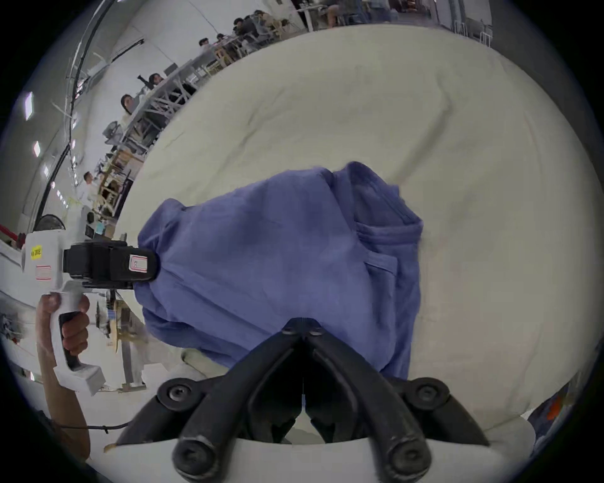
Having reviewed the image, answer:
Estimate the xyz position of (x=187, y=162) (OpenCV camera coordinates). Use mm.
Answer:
(-264, -182, 332)

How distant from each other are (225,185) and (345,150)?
17.3 cm

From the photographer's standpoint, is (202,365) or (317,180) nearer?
(317,180)

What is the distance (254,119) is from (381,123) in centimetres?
22.9

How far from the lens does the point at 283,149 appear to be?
0.714ft

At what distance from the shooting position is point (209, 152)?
0.988ft

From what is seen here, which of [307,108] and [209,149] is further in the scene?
[209,149]

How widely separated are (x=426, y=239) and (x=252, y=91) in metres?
0.51

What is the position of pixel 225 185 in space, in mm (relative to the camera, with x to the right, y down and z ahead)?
(-114, -84, 241)

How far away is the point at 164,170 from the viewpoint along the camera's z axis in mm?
395

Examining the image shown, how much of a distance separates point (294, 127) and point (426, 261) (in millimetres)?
238

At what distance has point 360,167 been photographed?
0.502ft

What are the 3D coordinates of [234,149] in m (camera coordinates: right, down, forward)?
(-0.113, -0.155, 0.263)

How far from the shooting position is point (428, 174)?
0.455 ft

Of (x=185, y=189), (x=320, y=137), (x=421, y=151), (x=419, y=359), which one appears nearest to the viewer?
(x=419, y=359)

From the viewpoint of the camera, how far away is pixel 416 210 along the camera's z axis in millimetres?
136

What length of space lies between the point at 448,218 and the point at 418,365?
0.13 meters

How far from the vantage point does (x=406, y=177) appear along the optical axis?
5.75 inches

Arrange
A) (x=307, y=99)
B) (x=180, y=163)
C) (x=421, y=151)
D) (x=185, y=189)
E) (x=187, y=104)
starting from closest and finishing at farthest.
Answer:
(x=421, y=151)
(x=307, y=99)
(x=185, y=189)
(x=180, y=163)
(x=187, y=104)

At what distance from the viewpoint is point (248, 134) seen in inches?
10.42

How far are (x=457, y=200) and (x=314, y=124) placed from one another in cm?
20.1

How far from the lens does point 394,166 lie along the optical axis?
0.15 meters
